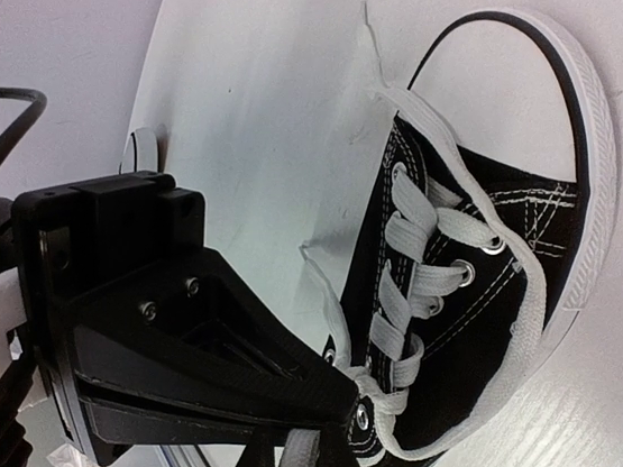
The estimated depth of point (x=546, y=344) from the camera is 0.105 m.
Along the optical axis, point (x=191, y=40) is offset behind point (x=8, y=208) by 0.248 m.
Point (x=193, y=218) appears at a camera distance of 0.138 m.
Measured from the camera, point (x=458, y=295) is 0.122 m away.
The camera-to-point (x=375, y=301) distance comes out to 0.136 m.
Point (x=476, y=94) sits 0.107 m from the camera.
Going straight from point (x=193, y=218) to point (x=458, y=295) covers 0.097 m.
